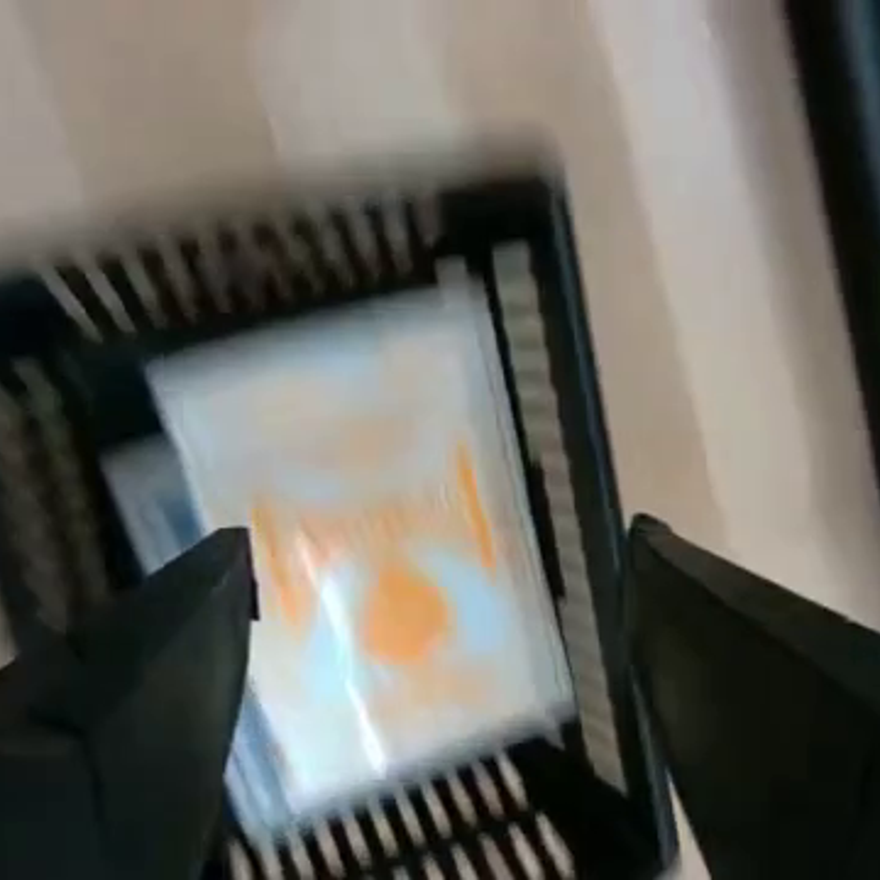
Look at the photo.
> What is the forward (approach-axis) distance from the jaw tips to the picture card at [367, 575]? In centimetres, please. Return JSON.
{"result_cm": 4.8}
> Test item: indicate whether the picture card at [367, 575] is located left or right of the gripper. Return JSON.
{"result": "left"}
